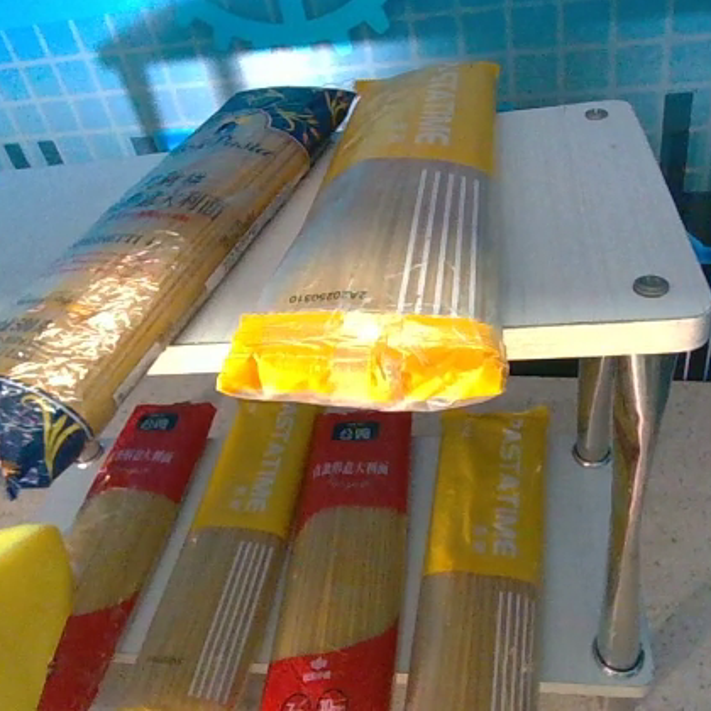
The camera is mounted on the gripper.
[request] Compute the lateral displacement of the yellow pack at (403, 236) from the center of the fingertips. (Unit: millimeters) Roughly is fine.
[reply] right by 4 millimeters
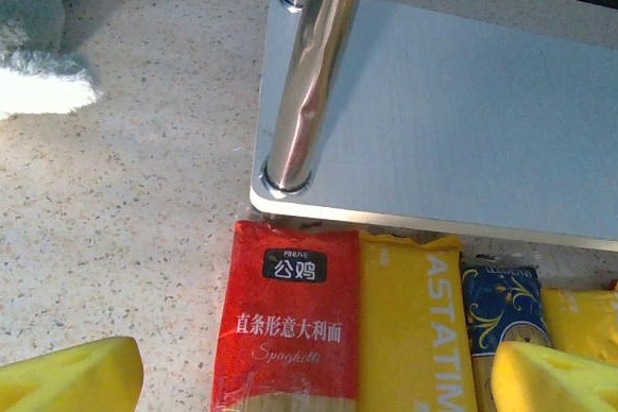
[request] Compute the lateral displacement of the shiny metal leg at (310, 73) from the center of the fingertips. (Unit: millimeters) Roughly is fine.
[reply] left by 3 millimeters
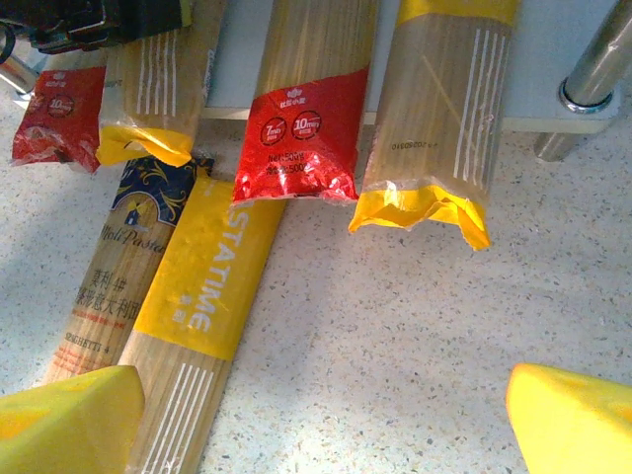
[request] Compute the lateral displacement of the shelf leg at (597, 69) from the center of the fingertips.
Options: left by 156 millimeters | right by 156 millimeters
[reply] right by 156 millimeters
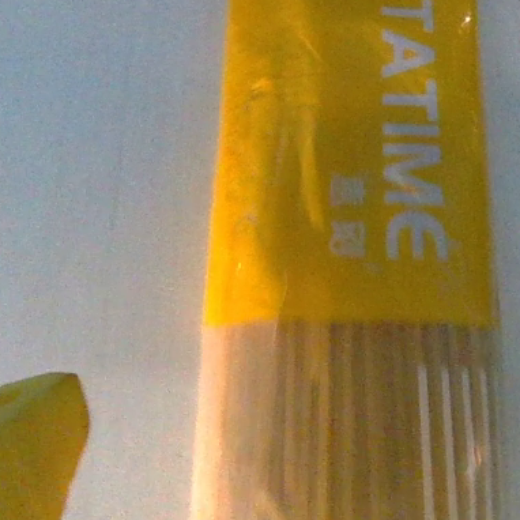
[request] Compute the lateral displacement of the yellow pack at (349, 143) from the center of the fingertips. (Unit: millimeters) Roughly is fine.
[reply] right by 3 millimeters
